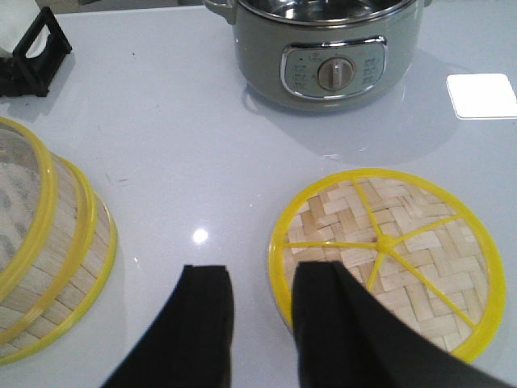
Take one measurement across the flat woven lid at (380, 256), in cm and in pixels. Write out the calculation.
Actual size ≈ 22.0 cm
Edges: (271, 237), (504, 279)
Apparent size = sqrt((504 - 271)^2 + (279 - 237)^2) = 237 px
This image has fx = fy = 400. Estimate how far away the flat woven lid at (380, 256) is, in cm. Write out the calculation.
Distance = focal length * actual size / apparent size = 400 * 22.0 / 237 = 37.1 cm
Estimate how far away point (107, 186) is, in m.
0.498
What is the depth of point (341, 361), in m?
0.078
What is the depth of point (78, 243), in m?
0.373
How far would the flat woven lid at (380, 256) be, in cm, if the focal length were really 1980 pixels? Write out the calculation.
Distance = focal length * actual size / apparent size = 1980 * 22.0 / 237 = 183.8 cm
